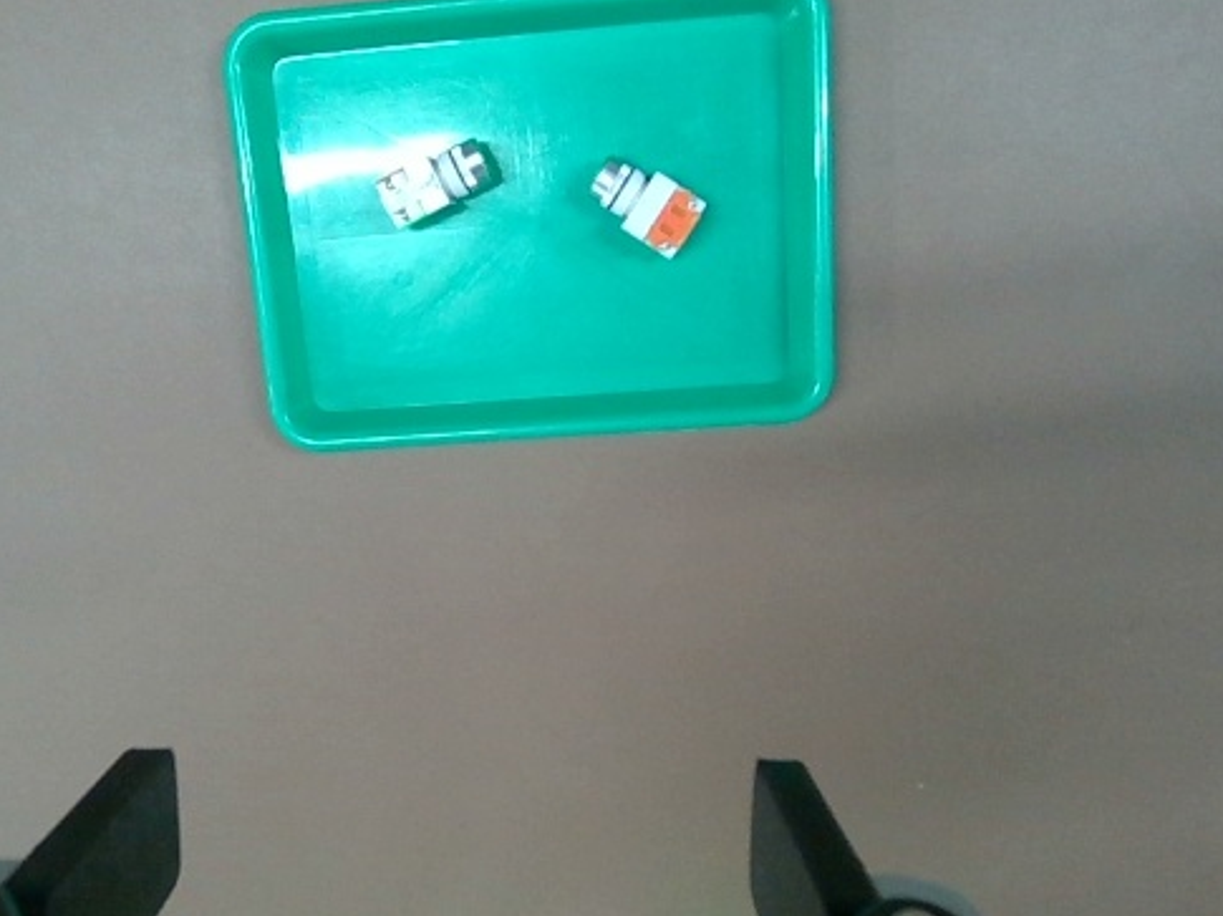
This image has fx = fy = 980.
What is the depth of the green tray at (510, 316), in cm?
56.1
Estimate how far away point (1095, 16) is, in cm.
53.8
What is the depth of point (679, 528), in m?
0.620
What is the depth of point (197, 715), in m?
0.670
